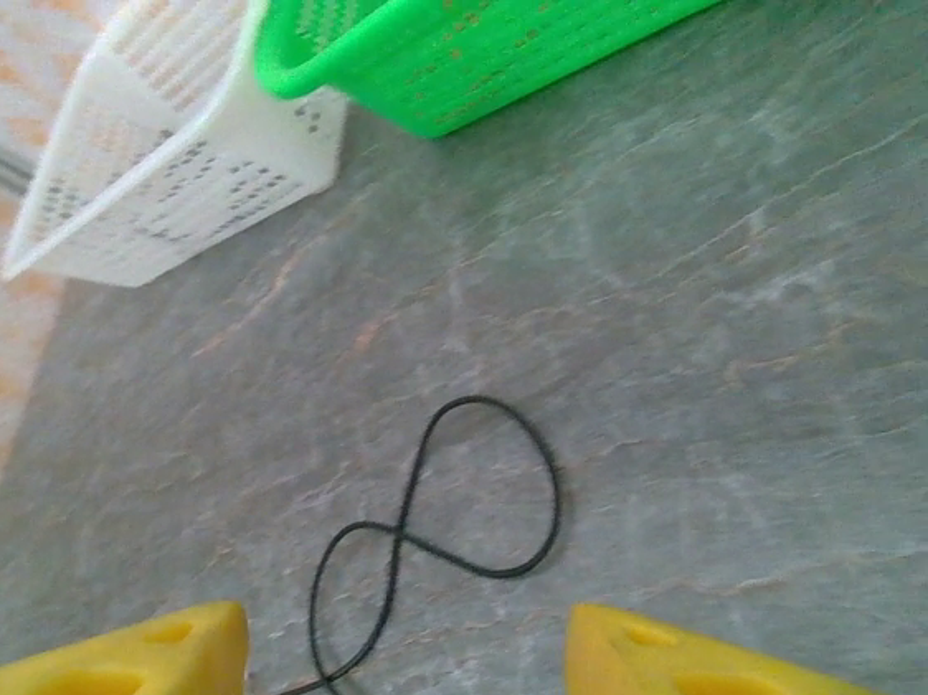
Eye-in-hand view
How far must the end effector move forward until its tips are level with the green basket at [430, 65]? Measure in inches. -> 10 in
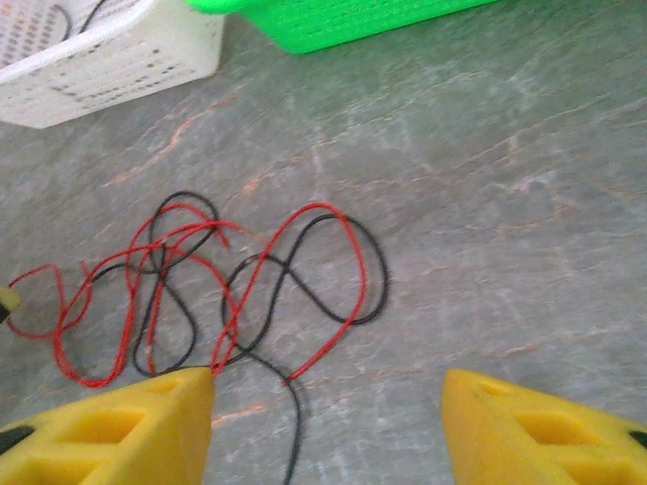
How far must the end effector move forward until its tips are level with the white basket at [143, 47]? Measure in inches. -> 11 in
